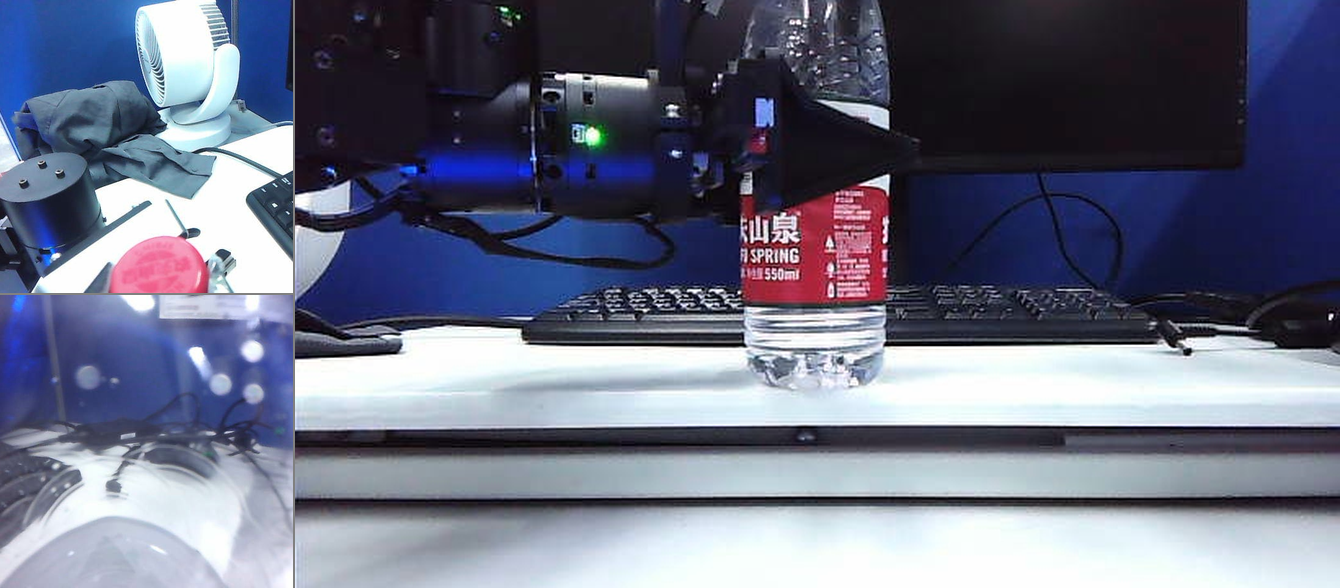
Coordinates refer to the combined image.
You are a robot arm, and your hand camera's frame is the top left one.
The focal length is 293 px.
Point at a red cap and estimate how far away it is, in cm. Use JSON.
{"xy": [159, 274], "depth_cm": 8.5}
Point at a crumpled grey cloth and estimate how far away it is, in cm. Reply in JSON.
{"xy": [100, 129], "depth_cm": 50.5}
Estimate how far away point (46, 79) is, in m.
0.61
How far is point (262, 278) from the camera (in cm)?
33.6
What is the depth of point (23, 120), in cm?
47.3
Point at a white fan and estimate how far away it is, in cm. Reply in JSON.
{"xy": [185, 64], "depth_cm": 52.9}
